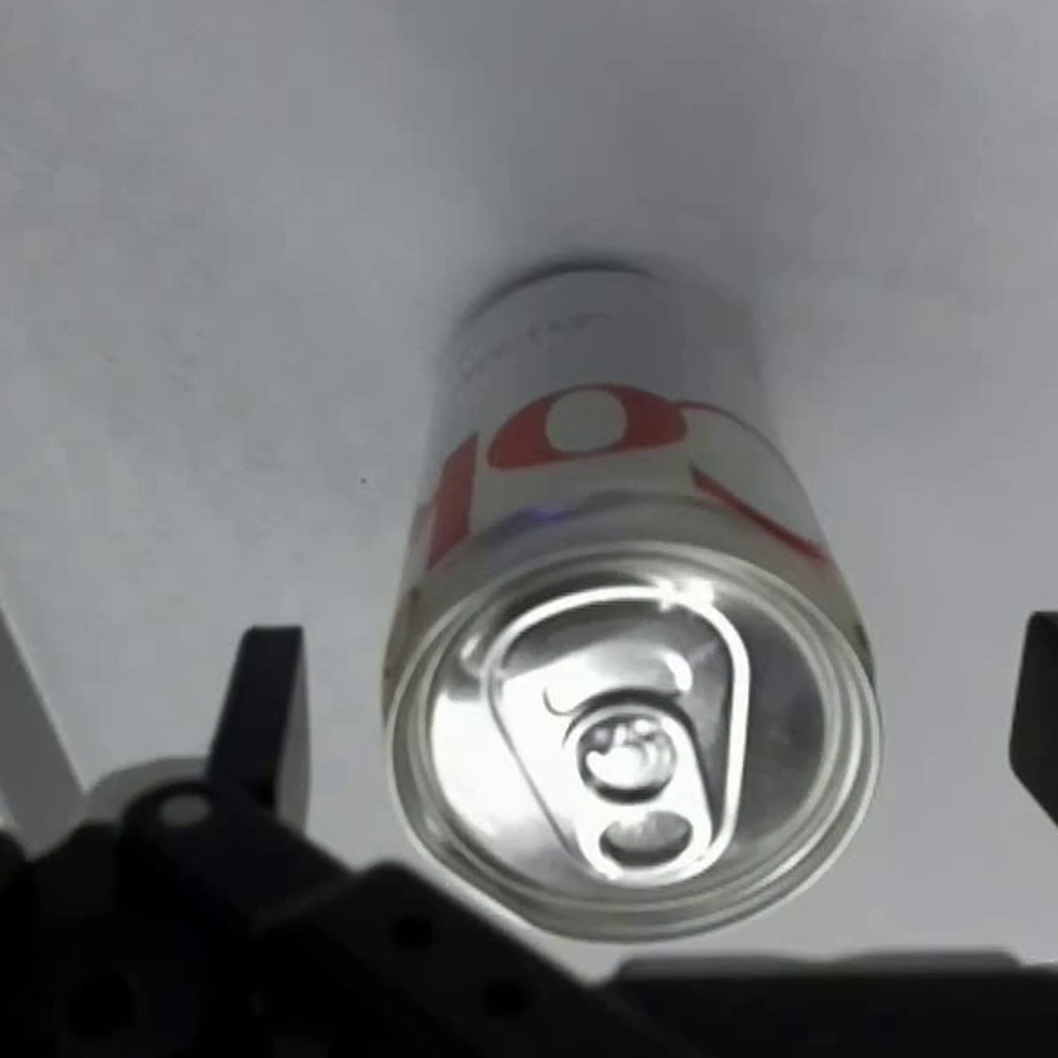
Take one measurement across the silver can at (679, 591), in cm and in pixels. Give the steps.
Actual size ≈ 5.0 cm
Edges: (390, 635), (838, 568)
Size in pixels = √((838 − 390)² + (635 − 568)²) = 453 px
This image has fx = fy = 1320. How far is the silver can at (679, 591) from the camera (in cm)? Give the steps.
Depth = focal length × actual size ÷ size in pixels = 1320 × 5.0 ÷ 453 = 14.6 cm
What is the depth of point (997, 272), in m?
0.222
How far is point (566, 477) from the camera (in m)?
0.147
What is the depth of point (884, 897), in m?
0.283
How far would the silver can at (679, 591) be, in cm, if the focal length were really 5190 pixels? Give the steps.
Depth = focal length × actual size ÷ size in pixels = 5190 × 5.0 ÷ 453 = 57.3 cm
